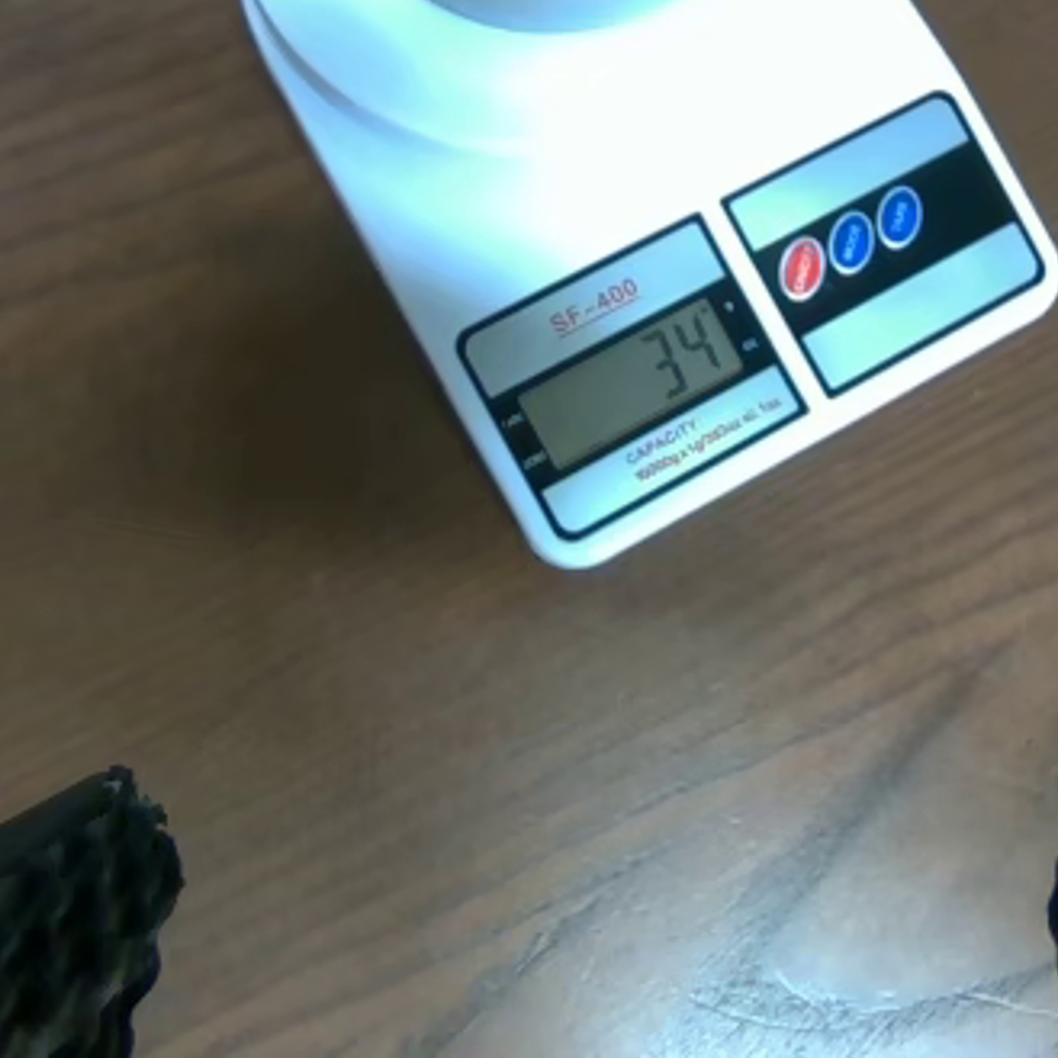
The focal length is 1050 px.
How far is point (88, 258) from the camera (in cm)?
26.2
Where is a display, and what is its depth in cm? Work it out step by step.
Location: (673, 361)
Edges: (534, 433), (722, 334)
Size in the image = √((722 - 534)² + (433 - 334)²) = 212 px
Physical size ≈ 5.1 cm
Depth = focal length · physical size / size in the image = 1050 · 5.1 / 212 = 25.3 cm
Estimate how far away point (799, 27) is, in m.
0.261
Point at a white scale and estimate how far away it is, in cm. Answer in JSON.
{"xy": [689, 207], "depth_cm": 25.2}
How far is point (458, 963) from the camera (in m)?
0.238
